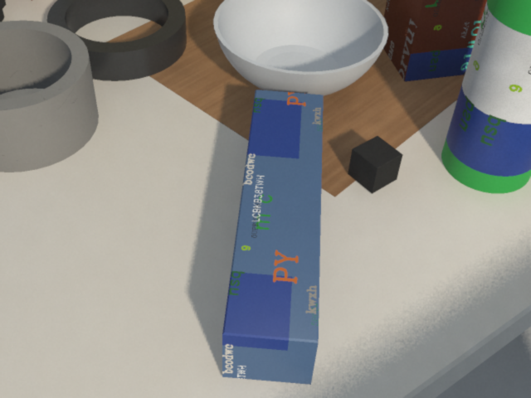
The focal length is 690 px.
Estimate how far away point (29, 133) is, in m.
0.41
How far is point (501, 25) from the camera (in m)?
0.36
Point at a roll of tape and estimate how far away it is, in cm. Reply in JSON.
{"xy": [131, 53], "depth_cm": 48.3}
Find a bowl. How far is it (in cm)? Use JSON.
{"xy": [300, 42], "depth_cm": 53.1}
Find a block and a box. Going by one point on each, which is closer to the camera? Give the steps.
Block: at (374, 164), depth ~ 41.3 cm
Box: at (277, 245), depth ~ 34.4 cm
Depths: 34.4 < 41.3
Closer to the camera: box
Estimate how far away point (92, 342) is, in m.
0.34
